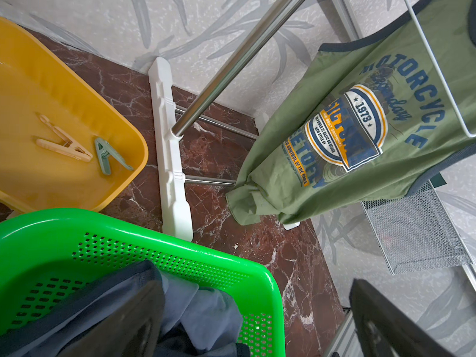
Prompt: How far must I push the gripper forward so the fingertips line up with the yellow plastic tray seen at (19, 78)? (in millimetres)
Response: The yellow plastic tray seen at (19, 78): 246mm.

Prompt: how much do i slide the jaws over and up or down so they're lined up on the yellow plastic tray seen at (19, 78)
(in millimetres)
Response: Jog 331mm left and 78mm up.

